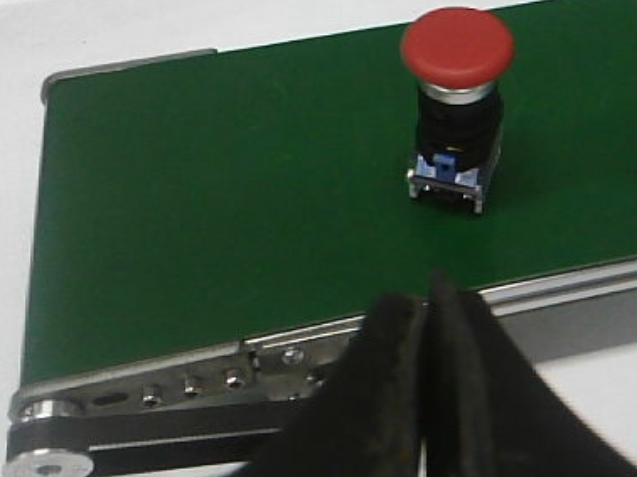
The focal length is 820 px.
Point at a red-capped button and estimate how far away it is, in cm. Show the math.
Position in the image: (459, 49)
Opposite edges: (401, 48), (513, 48)
Apparent span = 513 - 401 = 112 px
True span: about 3.6 cm
Depth = focal length * true span / apparent span = 820 * 3.6 / 112 = 26.4 cm
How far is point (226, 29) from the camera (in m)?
0.500
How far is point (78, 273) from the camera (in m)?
0.312
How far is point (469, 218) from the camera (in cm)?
32.3
